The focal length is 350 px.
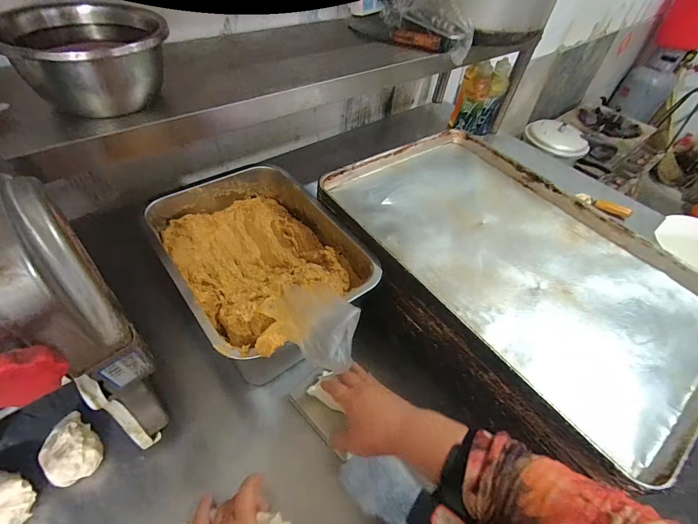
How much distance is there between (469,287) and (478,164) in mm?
345

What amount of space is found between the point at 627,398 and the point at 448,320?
0.763ft

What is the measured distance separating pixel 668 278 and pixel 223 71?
809 millimetres

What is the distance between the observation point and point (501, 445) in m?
0.321

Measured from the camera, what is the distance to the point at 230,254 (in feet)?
1.984

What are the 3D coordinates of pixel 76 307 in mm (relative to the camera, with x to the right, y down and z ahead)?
(-218, 36, 282)

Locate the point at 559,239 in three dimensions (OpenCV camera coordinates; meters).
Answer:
(0.368, -0.040, 0.618)

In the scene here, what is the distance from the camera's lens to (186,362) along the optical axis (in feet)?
2.168

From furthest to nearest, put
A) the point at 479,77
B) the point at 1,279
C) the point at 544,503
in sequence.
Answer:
the point at 479,77 → the point at 544,503 → the point at 1,279

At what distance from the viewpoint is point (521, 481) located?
0.293 metres

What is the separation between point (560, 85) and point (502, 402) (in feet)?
6.883

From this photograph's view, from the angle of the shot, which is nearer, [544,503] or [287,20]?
[544,503]

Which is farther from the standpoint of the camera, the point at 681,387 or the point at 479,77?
the point at 479,77

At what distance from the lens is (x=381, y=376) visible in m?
0.616

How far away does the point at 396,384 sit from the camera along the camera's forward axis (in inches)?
23.84

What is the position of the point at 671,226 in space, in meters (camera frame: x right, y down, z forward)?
(1.037, -0.113, 1.137)

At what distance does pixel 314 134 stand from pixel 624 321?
0.871 meters

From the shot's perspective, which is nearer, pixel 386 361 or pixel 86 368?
pixel 86 368

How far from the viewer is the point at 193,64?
573 mm

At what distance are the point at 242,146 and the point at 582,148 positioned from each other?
1456mm

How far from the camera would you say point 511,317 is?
506mm

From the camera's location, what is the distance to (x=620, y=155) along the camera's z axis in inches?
78.90

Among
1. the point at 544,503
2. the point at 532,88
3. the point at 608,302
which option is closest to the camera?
the point at 544,503
